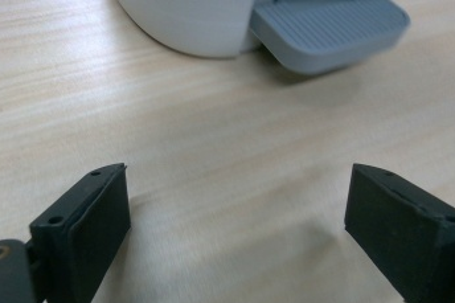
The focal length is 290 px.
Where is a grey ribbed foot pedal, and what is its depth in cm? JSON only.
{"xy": [319, 35], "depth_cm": 12.0}
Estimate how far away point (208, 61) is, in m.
0.151
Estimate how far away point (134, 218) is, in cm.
10.4
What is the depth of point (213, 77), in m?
0.146
